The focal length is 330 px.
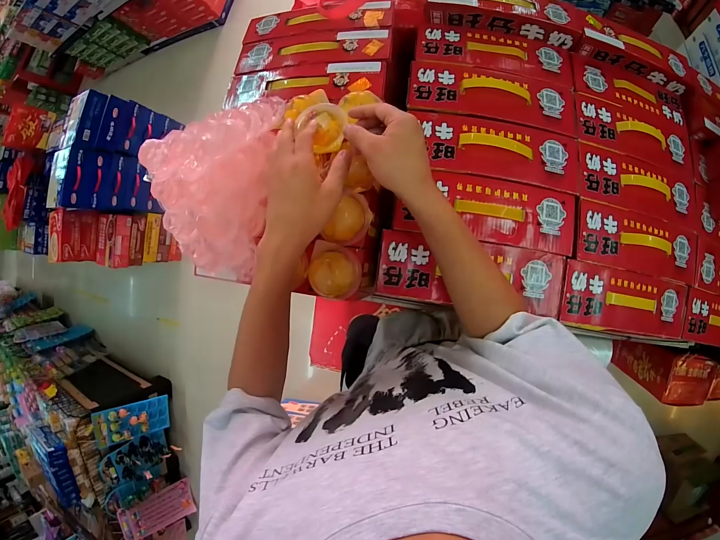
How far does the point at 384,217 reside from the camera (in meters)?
0.47

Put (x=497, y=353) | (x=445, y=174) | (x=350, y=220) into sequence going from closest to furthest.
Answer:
1. (x=497, y=353)
2. (x=350, y=220)
3. (x=445, y=174)

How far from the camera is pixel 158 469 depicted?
1435 millimetres

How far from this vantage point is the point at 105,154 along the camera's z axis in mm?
1118

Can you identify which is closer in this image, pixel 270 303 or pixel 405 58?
pixel 270 303

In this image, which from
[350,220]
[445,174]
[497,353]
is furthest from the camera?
[445,174]

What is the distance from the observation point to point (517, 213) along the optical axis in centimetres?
41.5

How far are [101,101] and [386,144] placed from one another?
5.081ft

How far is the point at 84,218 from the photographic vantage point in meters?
1.25

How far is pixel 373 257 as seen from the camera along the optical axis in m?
0.47

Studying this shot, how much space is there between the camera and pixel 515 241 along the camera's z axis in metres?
0.42

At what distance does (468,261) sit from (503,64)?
0.34 meters

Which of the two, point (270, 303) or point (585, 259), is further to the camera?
point (585, 259)

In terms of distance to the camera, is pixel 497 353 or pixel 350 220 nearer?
pixel 497 353

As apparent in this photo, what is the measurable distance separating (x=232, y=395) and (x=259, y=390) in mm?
35

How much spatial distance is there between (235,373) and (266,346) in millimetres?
61

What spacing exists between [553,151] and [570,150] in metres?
0.03

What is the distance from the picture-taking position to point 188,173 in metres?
0.31

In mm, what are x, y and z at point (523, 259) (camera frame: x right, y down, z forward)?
(230, -17, 417)

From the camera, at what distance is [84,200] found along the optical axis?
1.05 meters

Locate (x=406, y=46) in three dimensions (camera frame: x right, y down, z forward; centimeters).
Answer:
(7.9, -36.9, 44.2)

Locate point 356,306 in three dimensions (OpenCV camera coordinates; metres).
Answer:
(-0.018, 0.177, 1.580)

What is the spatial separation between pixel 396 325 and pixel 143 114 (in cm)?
163.5
